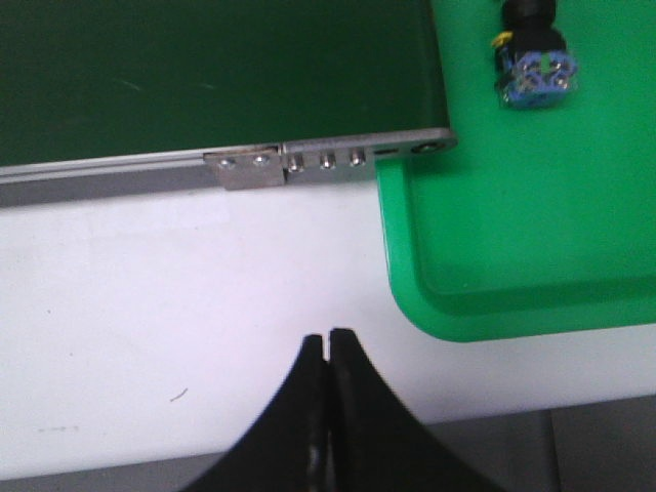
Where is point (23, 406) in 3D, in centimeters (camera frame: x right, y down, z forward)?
(-15.8, 9.0, 26.7)

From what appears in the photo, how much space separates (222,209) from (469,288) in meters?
0.147

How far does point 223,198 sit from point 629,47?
263 mm

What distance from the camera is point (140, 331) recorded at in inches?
10.87

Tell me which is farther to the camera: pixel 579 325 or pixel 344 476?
pixel 579 325

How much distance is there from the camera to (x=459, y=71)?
30.5cm

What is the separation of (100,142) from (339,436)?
17.9cm

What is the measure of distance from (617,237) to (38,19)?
31.8 cm

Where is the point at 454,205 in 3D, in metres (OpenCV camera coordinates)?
(0.075, -0.016, 0.291)

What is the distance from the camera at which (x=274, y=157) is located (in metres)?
0.229

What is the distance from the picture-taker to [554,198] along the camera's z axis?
0.295 metres

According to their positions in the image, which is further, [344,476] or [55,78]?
[55,78]

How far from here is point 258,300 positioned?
28.1 centimetres

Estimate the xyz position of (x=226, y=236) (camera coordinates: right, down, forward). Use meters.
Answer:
(-0.056, 0.001, 0.286)

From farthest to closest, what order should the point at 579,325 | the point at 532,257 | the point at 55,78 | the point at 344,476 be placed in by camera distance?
1. the point at 532,257
2. the point at 579,325
3. the point at 55,78
4. the point at 344,476

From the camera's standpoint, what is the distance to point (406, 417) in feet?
0.258

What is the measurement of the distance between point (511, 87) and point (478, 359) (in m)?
0.152

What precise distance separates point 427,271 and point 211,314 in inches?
4.86

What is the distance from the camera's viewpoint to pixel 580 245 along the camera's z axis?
0.959 feet

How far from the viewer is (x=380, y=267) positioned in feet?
0.938

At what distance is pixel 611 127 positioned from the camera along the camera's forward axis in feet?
0.995

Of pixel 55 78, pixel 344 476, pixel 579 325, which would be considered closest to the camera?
pixel 344 476

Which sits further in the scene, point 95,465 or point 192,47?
point 95,465
